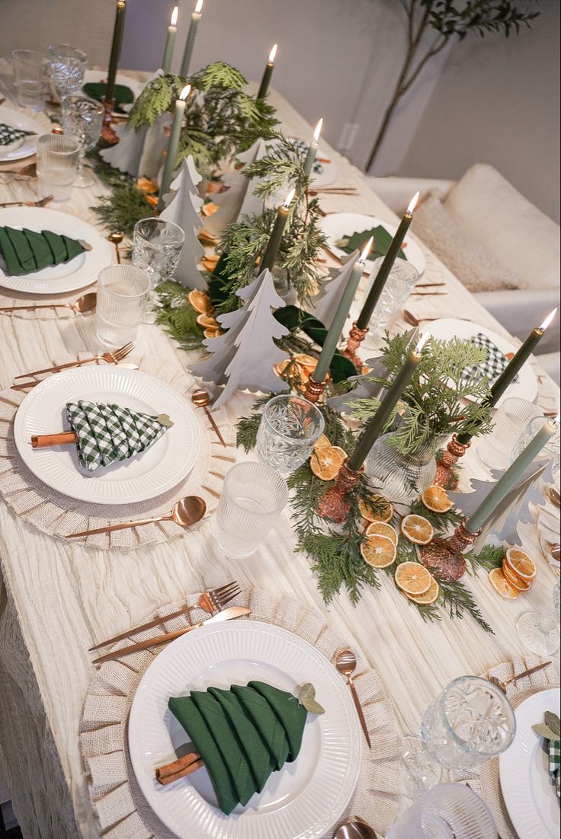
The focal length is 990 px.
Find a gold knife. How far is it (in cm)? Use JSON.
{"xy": [175, 634], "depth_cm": 120.6}
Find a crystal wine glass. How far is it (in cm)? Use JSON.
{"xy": [459, 732], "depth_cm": 118.0}
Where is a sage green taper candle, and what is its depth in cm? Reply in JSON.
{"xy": [341, 317], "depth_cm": 135.4}
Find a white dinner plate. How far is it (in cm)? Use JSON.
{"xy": [120, 473], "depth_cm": 133.9}
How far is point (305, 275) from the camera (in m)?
1.543
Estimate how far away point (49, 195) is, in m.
1.748
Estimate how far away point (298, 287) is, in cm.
155.9
